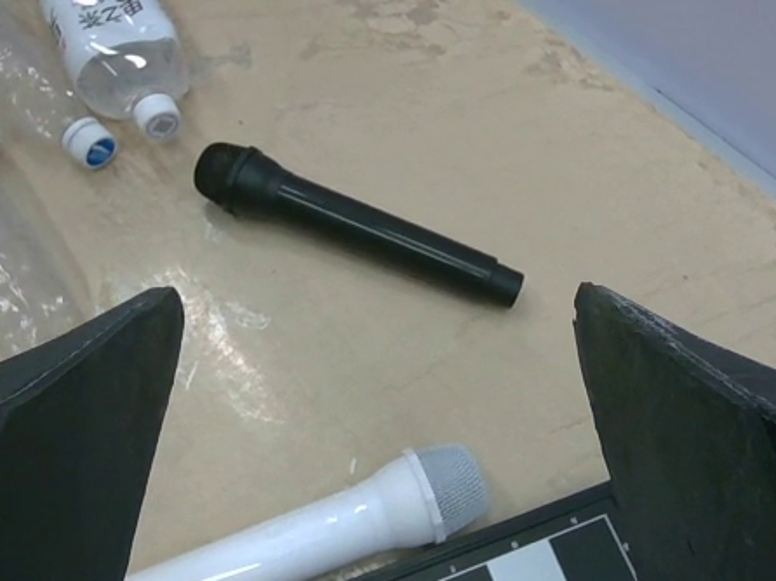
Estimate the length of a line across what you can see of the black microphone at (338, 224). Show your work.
Real span ≈ 23.2 cm
Edges: (198, 160), (511, 303)
Span in pixels = √((511 − 198)² + (303 − 160)²) = 344 px
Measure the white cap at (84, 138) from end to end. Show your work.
Real span ≈ 3.4 cm
Edges: (71, 125), (107, 160)
Span in pixels = √((107 − 71)² + (160 − 125)²) = 50 px
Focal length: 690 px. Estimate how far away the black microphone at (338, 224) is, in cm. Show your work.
Distance from the camera = focal length × real span ÷ span in pixels = 690 × 23.2 ÷ 344 = 46.5 cm
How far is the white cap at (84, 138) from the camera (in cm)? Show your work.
Distance from the camera = focal length × real span ÷ span in pixels = 690 × 3.4 ÷ 50 = 46.9 cm
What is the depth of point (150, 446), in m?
0.129
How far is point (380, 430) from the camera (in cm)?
41.0
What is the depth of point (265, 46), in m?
0.592
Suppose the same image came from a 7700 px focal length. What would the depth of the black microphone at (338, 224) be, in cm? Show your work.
Distance from the camera = focal length × real span ÷ span in pixels = 7700 × 23.2 ÷ 344 = 519.3 cm
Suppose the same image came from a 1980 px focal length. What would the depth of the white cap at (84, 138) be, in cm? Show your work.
Distance from the camera = focal length × real span ÷ span in pixels = 1980 × 3.4 ÷ 50 = 134.6 cm
